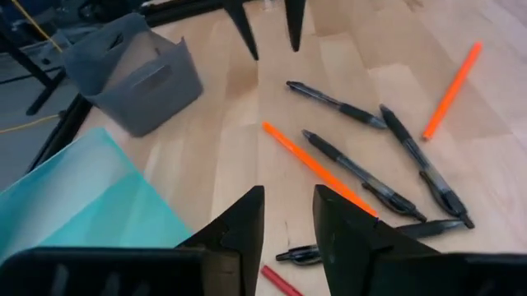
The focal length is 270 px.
1. What's the horizontal offset of the grey bin @ column 136, row 78 from the tool tip in this view? Use mm. Leave out the unit. Positive means right.
-161
2. Vertically, in the tool's frame, how far is it from the tool tip's line to the teal bin @ column 75, row 197? Use mm. Leave out the unit. Positive means down.
98
3. Where is the teal bin @ column 75, row 197 left-right relative to the gripper fingers, and how far? Use mm. Leave out the unit. Positive means right.
-229
4. Compute the distance along the gripper's forward axis from the finger tips to the grey bin @ column 136, row 78. Use mm. Leave out the unit.
221
5. How far does the arm still need to advance before the fingertips are even with the teal bin @ column 75, row 197? Use mm. Leave out the unit.
169
6. wrist view, how much up or down to line the jaws with the grey bin @ column 136, row 78? Use mm. Leave out the unit. Positive means down.
-30
